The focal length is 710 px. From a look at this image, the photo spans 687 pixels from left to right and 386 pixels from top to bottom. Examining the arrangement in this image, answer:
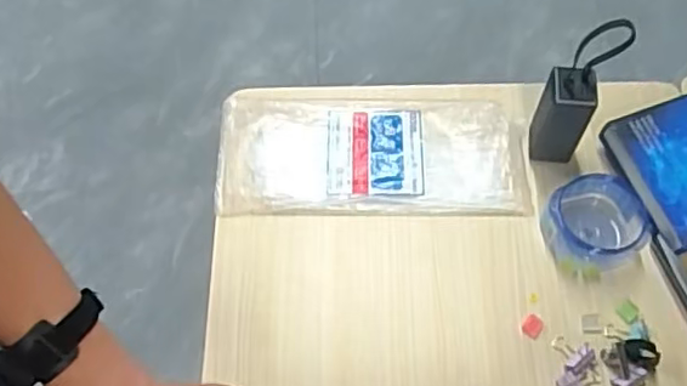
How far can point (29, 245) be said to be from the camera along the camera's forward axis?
0.477m

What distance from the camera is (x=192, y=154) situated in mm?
1715

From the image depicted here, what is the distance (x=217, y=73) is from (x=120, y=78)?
0.261 m

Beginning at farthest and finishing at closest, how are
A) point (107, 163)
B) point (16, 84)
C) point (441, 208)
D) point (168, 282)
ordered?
point (16, 84), point (107, 163), point (168, 282), point (441, 208)

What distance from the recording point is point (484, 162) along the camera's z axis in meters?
0.874

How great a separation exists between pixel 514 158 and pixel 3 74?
157.9 centimetres

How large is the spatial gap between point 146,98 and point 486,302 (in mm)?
1221

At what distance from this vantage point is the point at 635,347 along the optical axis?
765 mm

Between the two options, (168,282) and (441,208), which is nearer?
(441,208)

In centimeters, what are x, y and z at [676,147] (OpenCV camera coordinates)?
(38.9, -5.3, 83.2)

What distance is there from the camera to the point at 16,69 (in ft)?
6.458

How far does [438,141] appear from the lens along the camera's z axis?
2.914ft

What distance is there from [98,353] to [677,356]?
59.6 centimetres

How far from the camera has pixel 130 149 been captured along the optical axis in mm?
1737

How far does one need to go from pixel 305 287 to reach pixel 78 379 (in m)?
0.347

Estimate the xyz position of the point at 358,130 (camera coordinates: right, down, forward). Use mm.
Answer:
(19, -78, 893)

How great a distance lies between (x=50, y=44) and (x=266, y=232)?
4.808ft

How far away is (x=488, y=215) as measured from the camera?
0.848 m

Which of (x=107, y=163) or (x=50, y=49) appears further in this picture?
(x=50, y=49)

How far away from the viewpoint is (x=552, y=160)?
0.879 metres

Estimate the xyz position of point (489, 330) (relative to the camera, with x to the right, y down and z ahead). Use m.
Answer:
(0.161, 0.152, 0.786)

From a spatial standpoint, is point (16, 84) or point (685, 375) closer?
point (685, 375)

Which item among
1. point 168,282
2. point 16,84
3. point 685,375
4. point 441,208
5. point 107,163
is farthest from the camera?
point 16,84
